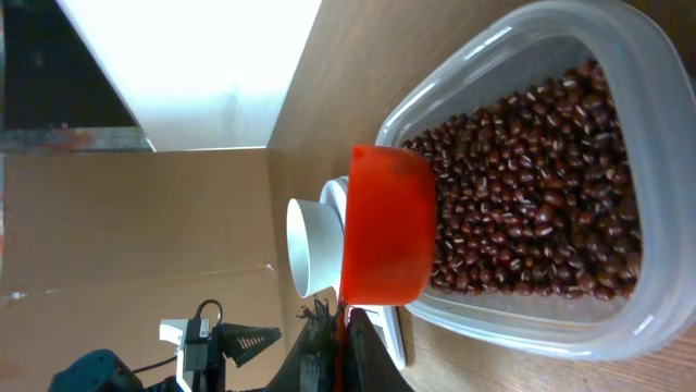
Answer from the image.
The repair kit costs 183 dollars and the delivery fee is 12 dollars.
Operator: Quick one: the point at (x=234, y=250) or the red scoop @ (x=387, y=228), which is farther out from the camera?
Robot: the point at (x=234, y=250)
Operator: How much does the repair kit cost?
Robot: 183 dollars
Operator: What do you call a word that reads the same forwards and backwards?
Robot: A word that reads the same in both directions is called a palindrome.
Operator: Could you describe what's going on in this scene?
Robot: A red scoop is held in front of the camera, next to a clear plastic container of dark reddish-brown beans on a wooden surface. A white cup stands behind the scoop, and some black and white robotic equipment with a cable is visible at the lower left.
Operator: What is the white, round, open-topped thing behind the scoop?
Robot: A white cup
